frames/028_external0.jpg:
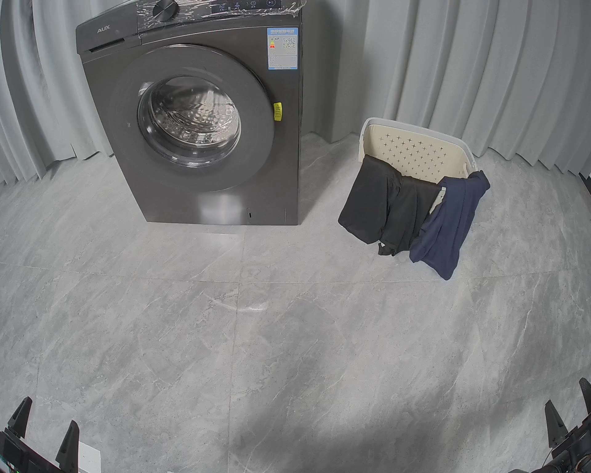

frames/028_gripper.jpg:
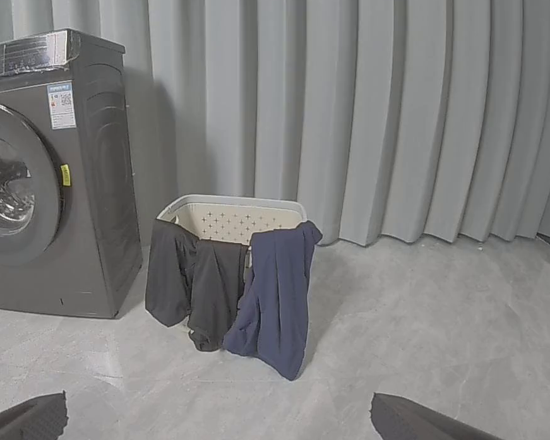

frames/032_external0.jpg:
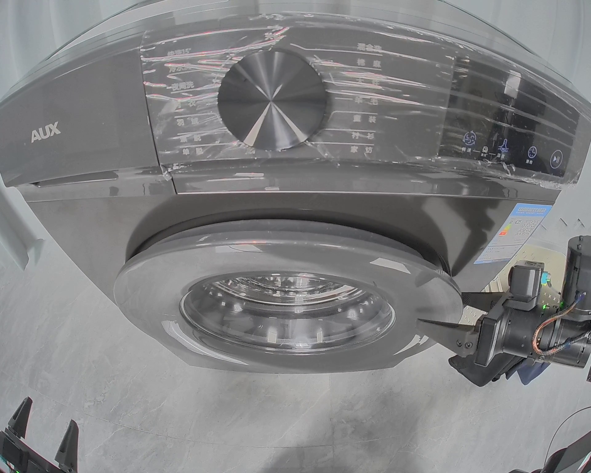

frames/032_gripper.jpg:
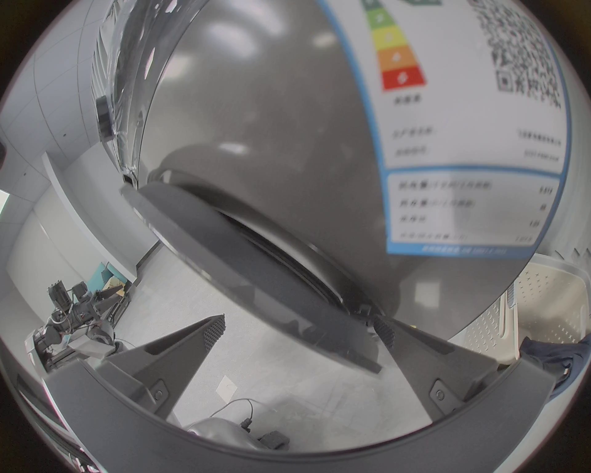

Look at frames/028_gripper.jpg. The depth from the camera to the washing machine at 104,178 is eighty-three centimetres.
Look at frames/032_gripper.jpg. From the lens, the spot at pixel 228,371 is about fifty-seven centimetres away.
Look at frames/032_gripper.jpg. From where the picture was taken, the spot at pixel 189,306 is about one hundred three centimetres away.
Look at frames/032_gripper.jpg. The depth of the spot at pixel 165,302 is one hundred nineteen centimetres.
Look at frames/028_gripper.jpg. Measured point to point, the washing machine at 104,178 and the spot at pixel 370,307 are ninety-three centimetres apart.
